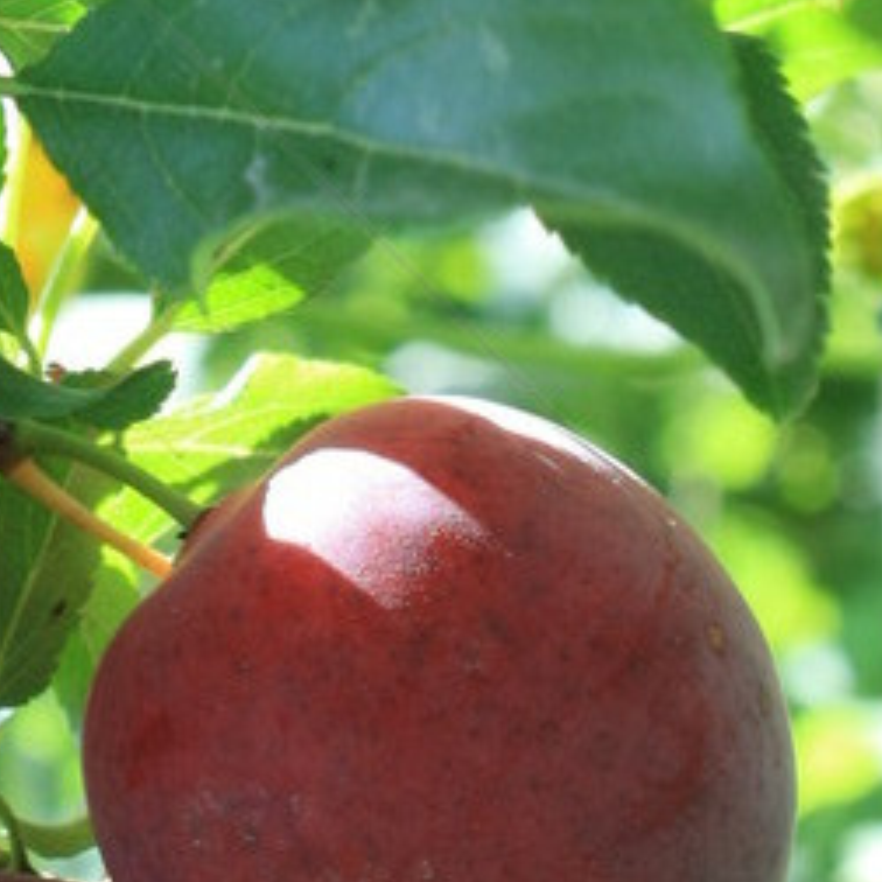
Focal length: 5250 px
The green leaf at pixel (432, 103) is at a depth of 0.298 m.
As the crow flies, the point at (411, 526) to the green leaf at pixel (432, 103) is 0.054 m.
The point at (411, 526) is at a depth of 0.343 m.
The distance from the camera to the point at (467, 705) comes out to 0.337 m.
